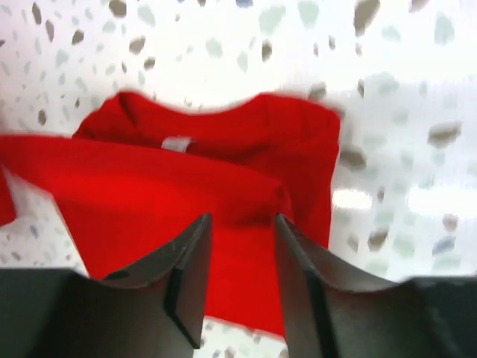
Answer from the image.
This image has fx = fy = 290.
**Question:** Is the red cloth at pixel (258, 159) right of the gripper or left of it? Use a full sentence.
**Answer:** For alignment with the red cloth at pixel (258, 159), the direction of travel is right.

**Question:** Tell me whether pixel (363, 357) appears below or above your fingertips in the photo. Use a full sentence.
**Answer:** Pixel (363, 357) appears below the fingertips in the photo.

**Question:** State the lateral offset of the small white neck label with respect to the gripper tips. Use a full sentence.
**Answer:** With respect to the gripper tips, the lateral displacement of the small white neck label is 6.6cm left.

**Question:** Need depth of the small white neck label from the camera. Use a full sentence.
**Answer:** The depth at the small white neck label is 27.9cm.

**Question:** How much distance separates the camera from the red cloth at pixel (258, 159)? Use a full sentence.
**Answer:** The depth at the red cloth at pixel (258, 159) is 24.5cm.

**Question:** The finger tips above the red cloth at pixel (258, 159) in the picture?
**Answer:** No.

